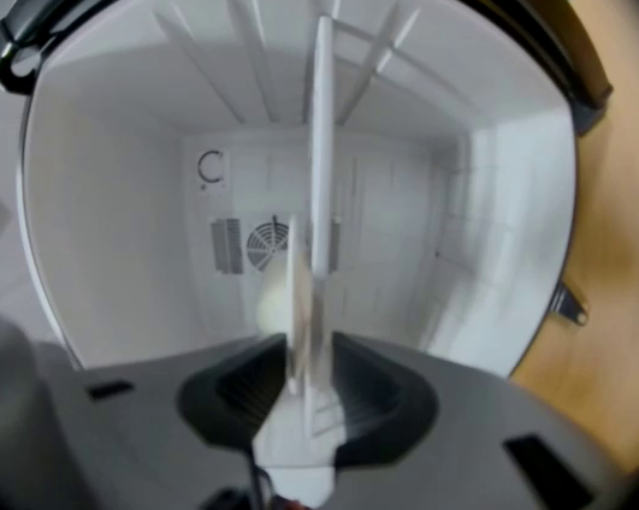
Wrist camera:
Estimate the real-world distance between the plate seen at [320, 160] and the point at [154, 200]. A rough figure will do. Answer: 20 centimetres
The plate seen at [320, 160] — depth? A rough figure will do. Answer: 9 centimetres
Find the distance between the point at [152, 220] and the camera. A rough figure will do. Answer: 16 centimetres
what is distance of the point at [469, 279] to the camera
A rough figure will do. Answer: 19 centimetres
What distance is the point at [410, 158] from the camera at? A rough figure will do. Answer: 24 centimetres
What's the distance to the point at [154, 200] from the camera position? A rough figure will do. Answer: 16 centimetres
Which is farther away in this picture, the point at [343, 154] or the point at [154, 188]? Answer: The point at [343, 154]
